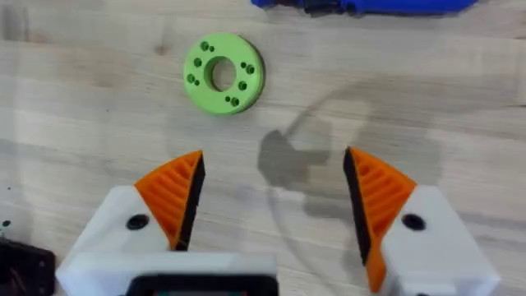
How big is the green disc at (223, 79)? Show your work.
Actual size ~ 8.5 cm
Edge pixels: (223, 33), (223, 113)
Apparent size = 113 - 33 = 80 px
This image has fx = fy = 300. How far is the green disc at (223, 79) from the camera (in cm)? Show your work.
Depth = focal length * actual size / apparent size = 300 * 8.5 / 80 = 31.9 cm
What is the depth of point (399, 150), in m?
0.311
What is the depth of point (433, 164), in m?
0.305
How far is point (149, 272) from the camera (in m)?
0.099
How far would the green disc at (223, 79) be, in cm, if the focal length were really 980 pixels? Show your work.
Depth = focal length * actual size / apparent size = 980 * 8.5 / 80 = 104.1 cm
